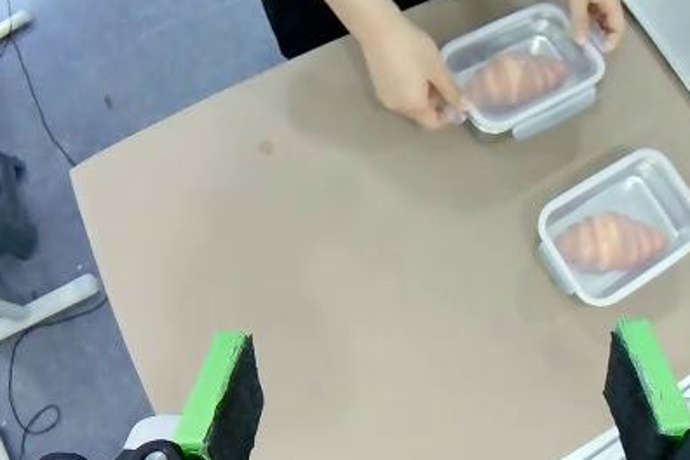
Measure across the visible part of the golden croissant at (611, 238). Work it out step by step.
Physical size ~ 6.4 cm
Edge pixels: (611, 215), (611, 269)
Apparent size = 269 - 215 = 54 px
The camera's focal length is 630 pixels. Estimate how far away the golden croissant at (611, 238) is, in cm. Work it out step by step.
Depth = focal length * physical size / apparent size = 630 * 6.4 / 54 = 74.7 cm
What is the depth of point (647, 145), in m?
0.800
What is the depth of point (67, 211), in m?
1.632
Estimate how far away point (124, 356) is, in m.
1.511
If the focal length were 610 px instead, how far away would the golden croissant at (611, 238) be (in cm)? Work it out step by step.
Depth = focal length * physical size / apparent size = 610 * 6.4 / 54 = 72.3 cm
